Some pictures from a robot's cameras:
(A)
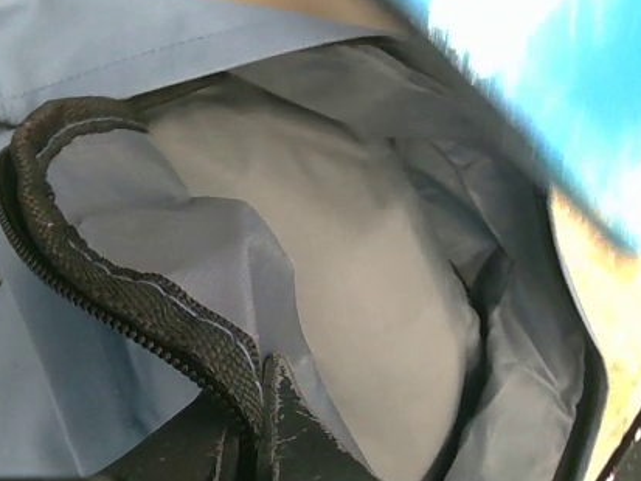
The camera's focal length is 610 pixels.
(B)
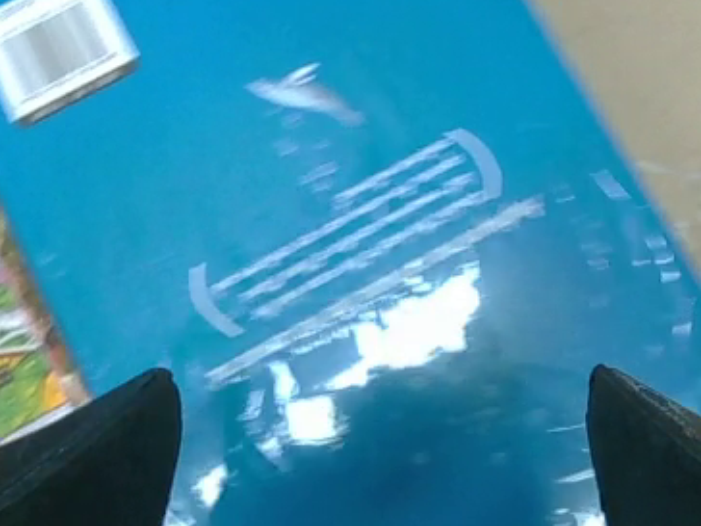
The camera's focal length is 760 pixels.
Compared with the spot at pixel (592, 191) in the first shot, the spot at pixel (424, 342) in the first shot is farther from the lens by 10.8 cm.
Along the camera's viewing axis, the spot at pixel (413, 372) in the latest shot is 18.2 cm out.
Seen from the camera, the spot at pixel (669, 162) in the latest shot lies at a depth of 28.5 cm.
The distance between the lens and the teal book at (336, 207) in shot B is 19.2 cm.
